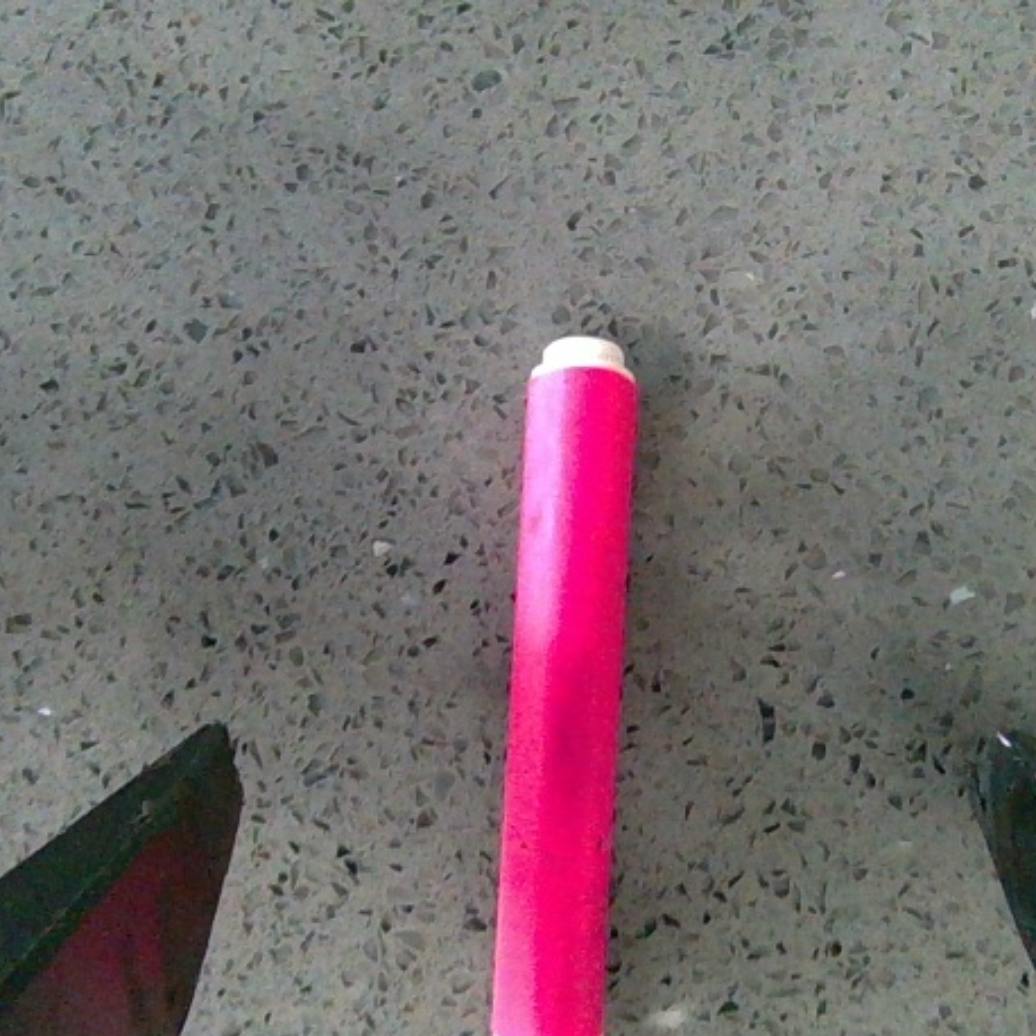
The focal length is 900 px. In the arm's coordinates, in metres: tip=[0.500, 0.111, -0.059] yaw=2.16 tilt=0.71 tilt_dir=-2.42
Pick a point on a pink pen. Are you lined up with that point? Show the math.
Pink pen: pixel (568, 639)
Going straight down, the gripper lands at: (590, 749)
Error right in the picture ≈ -0.003 m
Error up in the picture ≈ 0.014 m
Picture right, in the arm's axes = (cos(yaw), sin(yaw)) = (cos(2.16), sin(2.16)) = (-0.556, 0.831)
Picture up, in the arm's axes = (-sin(yaw), cos(yaw)) = (-0.831, -0.556)
Move = error right × picture right + error up × picture up = -0.003 × (-0.556, 0.831) + 0.014 × (-0.831, -0.556) = (-0.010, -0.010) m
Goal = tip + move = (0.500, 0.111) + (-0.010, -0.010) = (0.490, 0.101) m
Distance to move = √((-0.010)² + (-0.010)²) = 0.014 m
Lined up (within 0.02 m)? 0.014 < 0.02, so yes
